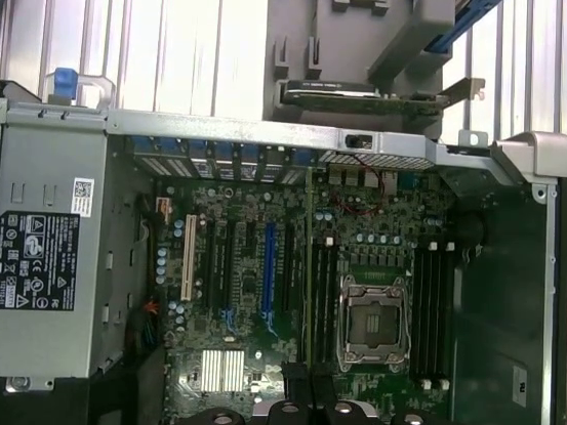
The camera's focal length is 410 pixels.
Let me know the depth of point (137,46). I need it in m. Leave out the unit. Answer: 0.442
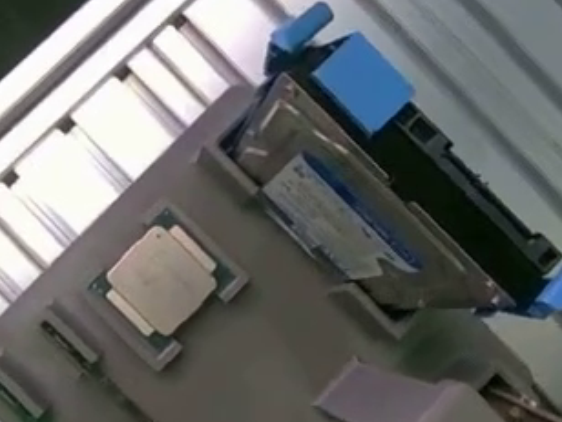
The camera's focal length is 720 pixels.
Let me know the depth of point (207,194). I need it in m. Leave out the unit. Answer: 0.363
